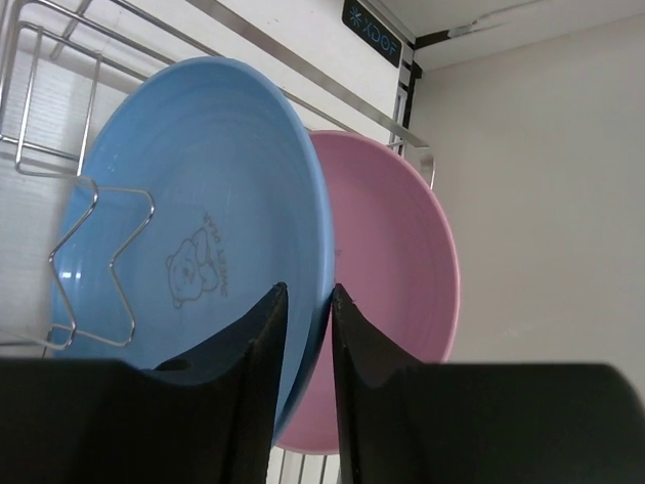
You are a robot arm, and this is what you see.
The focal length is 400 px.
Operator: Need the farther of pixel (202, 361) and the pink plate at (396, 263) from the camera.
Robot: The pink plate at (396, 263).
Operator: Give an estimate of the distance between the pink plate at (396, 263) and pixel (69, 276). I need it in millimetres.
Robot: Approx. 192 millimeters.
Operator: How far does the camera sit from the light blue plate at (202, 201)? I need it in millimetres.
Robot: Approx. 196 millimeters.
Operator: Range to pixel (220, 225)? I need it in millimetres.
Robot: Approx. 190 millimeters.
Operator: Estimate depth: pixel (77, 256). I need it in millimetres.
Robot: Approx. 232 millimeters.
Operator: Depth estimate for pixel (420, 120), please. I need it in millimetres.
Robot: Approx. 581 millimeters.
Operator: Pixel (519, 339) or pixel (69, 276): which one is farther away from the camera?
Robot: Pixel (519, 339).
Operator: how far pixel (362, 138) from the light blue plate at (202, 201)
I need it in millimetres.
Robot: Approx. 103 millimeters.
